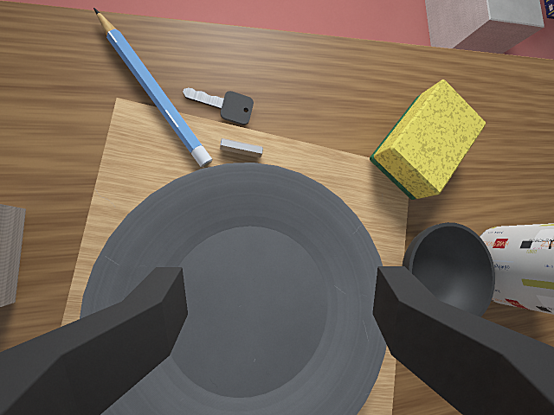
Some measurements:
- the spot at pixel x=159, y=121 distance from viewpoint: 22.7 centimetres.
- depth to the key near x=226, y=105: 23.9 centimetres.
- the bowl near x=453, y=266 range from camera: 27.1 centimetres.
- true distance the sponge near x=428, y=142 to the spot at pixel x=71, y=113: 27.5 centimetres.
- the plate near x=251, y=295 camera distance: 22.5 centimetres.
